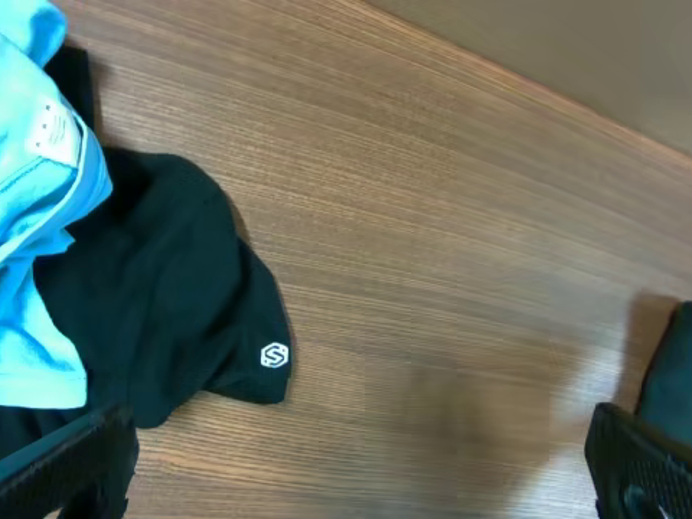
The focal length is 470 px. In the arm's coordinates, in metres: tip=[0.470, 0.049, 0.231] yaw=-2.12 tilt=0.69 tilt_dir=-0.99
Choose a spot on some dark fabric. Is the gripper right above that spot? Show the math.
Dark fabric: pixel (157, 289)
Spot straight below the gripper: (248, 361)
Gap right in the picture ≈ -0.056 m
Gap up in the picture ≈ 0.043 m
Picture right, in the arm's axes = (cos(yaw), sin(yaw)) = (cos(-2.12), sin(-2.12)) = (-0.522, -0.853)
Picture up, in the arm's axes = (-sin(yaw), cos(yaw)) = (0.853, -0.522)
Move = gap right · picture right + gap up · picture up = -0.056 · (-0.522, -0.853) + 0.043 · (0.853, -0.522) = (0.066, 0.025) m
New position = tip + move = (0.470, 0.049) + (0.066, 0.025) = (0.536, 0.074) m
Length of the move = √(0.066² + 0.025²) = 0.071 m
Lined up (within 0.02 m)? 0.071 ≥ 0.02, so no
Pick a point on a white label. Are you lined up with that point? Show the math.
White label: pixel (52, 142)
Spot straight below the gripper: (248, 361)
Gap right in the picture ≈ -0.103 m
Gap up in the picture ≈ 0.107 m
Picture right, in the arm's axes = (cos(yaw), sin(yaw)) = (cos(-2.12), sin(-2.12)) = (-0.522, -0.853)
Picture up, in the arm's axes = (-sin(yaw), cos(yaw)) = (0.853, -0.522)
Move = gap right · picture right + gap up · picture up = -0.103 · (-0.522, -0.853) + 0.107 · (0.853, -0.522) = (0.145, 0.032) m
New position = tip + move = (0.470, 0.049) + (0.145, 0.032) = (0.615, 0.081) m
Length of the move = √(0.145² + 0.032²) = 0.148 m
Lined up (within 0.02 m)? 0.148 ≥ 0.02, so no
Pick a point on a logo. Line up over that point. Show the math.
Logo: pixel (276, 351)
Spot straight below the gripper: (248, 361)
Gap right in the picture ≈ 0.018 m
Gap up in the picture ≈ 0.007 m
Picture right, in the arm's axes = (cos(yaw), sin(yaw)) = (cos(-2.12), sin(-2.12)) = (-0.522, -0.853)
Picture up, in the arm's axes = (-sin(yaw), cos(yaw)) = (0.853, -0.522)
Move = gap right · picture right + gap up · picture up = 0.018 · (-0.522, -0.853) + 0.007 · (0.853, -0.522) = (-0.003, -0.019) m
New position = tip + move = (0.470, 0.049) + (-0.003, -0.019) = (0.467, 0.030) m
Length of the move = √((-0.003)² + (-0.019)²) = 0.019 m
Lined up to begin with (within 0.02 m)? 0.019 < 0.02, so yes
